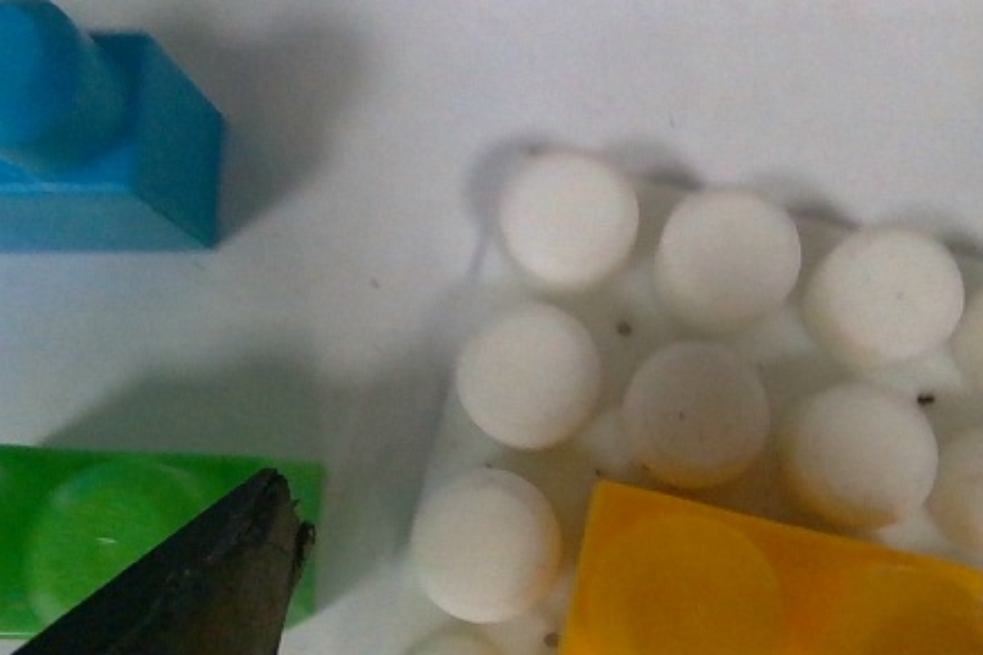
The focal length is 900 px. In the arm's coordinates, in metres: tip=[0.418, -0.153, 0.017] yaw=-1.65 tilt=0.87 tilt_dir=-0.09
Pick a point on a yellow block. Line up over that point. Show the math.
Yellow block: at (860, 647)
Spot straight below the gripper: (634, 539)
Offset right in the picture ≈ 0.030 m
Offset up in the picture ≈ -0.015 m
Picture right, in the arm's axes = (cos(yaw), sin(yaw)) = (cos(-1.65), sin(-1.65)) = (-0.079, -0.997)
Picture up, in the arm's axes = (-sin(yaw), cos(yaw)) = (0.997, -0.079)
Move = offset right · picture right + offset up · picture up = 0.030 · (-0.079, -0.997) + (-0.015) · (0.997, -0.079) = (-0.017, -0.029) m
Target = tip + move = (0.418, -0.153) + (-0.017, -0.029) = (0.401, -0.182) m
Length of the move = √((-0.017)² + (-0.029)²) = 0.034 m
Lined up to begin with (within 0.02 m)? 0.034 ≥ 0.02, so no
